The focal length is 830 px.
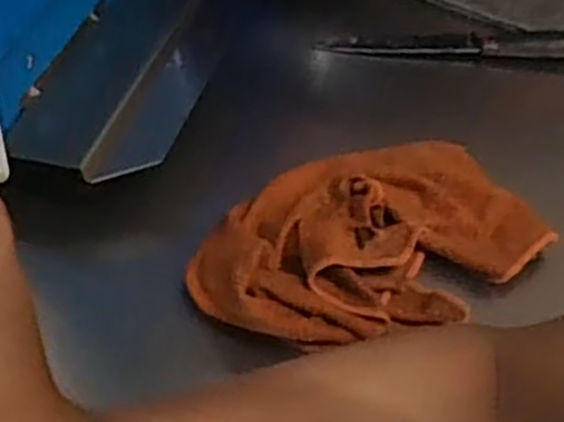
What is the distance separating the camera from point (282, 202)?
0.499 metres

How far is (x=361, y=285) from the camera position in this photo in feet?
1.513

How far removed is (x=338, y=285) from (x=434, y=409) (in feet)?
0.485

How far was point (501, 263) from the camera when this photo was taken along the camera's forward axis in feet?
1.586

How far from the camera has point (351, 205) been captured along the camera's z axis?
1.590 feet

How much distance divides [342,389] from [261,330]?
0.147 meters

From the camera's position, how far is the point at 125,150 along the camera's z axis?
64.9 cm

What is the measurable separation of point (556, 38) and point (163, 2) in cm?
30.8

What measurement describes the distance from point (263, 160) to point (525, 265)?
14.23 inches

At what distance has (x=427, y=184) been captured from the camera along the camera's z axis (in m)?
0.518

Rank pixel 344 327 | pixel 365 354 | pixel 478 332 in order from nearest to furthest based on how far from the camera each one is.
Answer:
pixel 365 354, pixel 478 332, pixel 344 327

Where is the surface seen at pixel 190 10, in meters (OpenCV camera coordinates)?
(-0.071, -0.155, 0.652)

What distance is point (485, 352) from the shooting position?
13.30 inches

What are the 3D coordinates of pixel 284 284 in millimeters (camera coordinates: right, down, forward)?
(2, 40, 448)

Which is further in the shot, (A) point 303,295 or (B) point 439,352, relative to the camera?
(A) point 303,295

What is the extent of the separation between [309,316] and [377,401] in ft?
0.460

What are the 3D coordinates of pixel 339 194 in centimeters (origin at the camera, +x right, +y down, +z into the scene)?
(3.4, -1.0, 50.0)

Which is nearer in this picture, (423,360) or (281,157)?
(423,360)

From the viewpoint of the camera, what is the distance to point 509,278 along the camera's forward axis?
18.98 inches

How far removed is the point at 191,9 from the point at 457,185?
26.3cm

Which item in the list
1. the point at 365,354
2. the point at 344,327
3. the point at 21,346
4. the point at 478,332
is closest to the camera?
the point at 21,346

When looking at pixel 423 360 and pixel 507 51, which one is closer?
pixel 423 360

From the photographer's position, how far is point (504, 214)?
505 mm
